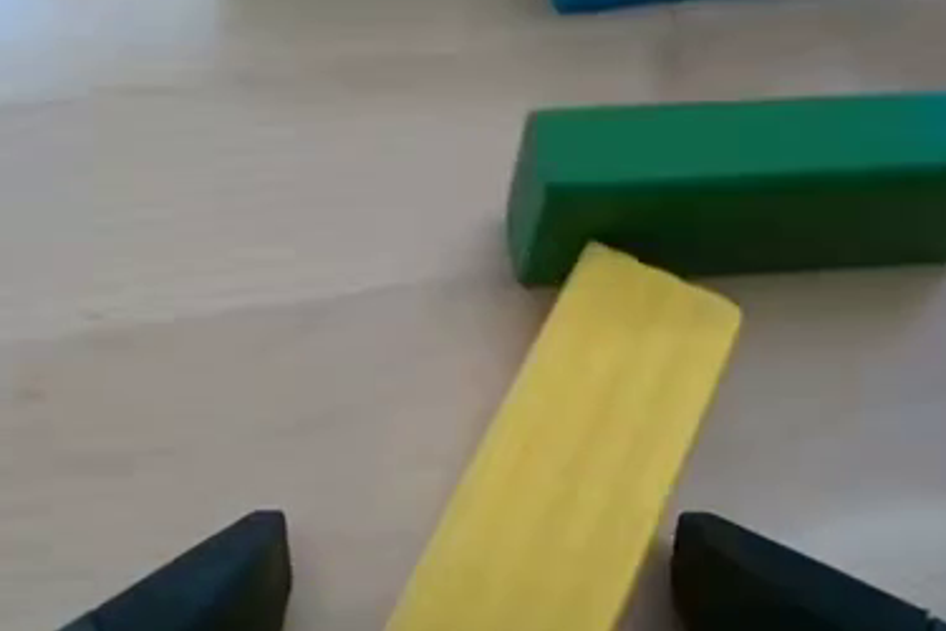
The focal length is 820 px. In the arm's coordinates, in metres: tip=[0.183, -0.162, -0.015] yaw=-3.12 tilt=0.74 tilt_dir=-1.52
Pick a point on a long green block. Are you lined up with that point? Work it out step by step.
Long green block: pixel (785, 185)
Going straight down, the gripper lands at: (491, 547)
Offset right in the image ≈ 0.042 m
Offset up in the image ≈ 0.048 m
Image right, in the arm's axes = (cos(yaw), sin(yaw)) = (cos(-3.12), sin(-3.12)) = (-1.000, -0.022)
Image up, in the arm's axes = (-sin(yaw), cos(yaw)) = (0.022, -1.000)
Move = offset right × image right + offset up × image up = 0.042 × (-1.000, -0.022) + 0.048 × (0.022, -1.000) = (-0.041, -0.049) m
Target = tip + move = (0.183, -0.162) + (-0.041, -0.049) = (0.142, -0.211) m
Distance to move = √((-0.041)² + (-0.049)²) = 0.064 m
Lined up (within 0.02 m)? 0.064 ≥ 0.02, so no
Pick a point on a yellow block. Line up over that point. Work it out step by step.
Yellow block: pixel (551, 559)
Going straight down, the gripper lands at: (491, 547)
Offset right in the image ≈ 0.007 m
Offset up in the image ≈ -0.003 m
Image right, in the arm's axes = (cos(yaw), sin(yaw)) = (cos(-3.12), sin(-3.12)) = (-1.000, -0.022)
Image up, in the arm's axes = (-sin(yaw), cos(yaw)) = (0.022, -1.000)
Move = offset right × image right + offset up × image up = 0.007 × (-1.000, -0.022) + (-0.003) × (0.022, -1.000) = (-0.007, 0.003) m
Target = tip + move = (0.183, -0.162) + (-0.007, 0.003) = (0.176, -0.159) m
Distance to move = √((-0.007)² + 0.003²) = 0.008 m
Lined up before the move (within 0.02 m)? 0.008 < 0.02, so yes
